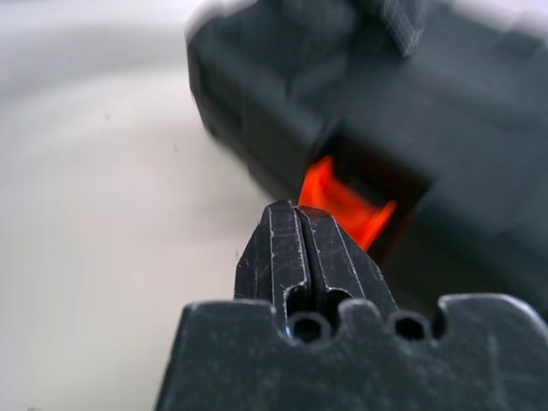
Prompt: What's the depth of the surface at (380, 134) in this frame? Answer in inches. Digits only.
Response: 4.5

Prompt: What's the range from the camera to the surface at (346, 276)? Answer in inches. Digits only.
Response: 2.5

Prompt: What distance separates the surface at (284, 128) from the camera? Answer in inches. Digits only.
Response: 4.8

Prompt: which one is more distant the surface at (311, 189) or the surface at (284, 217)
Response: surface at (311, 189)

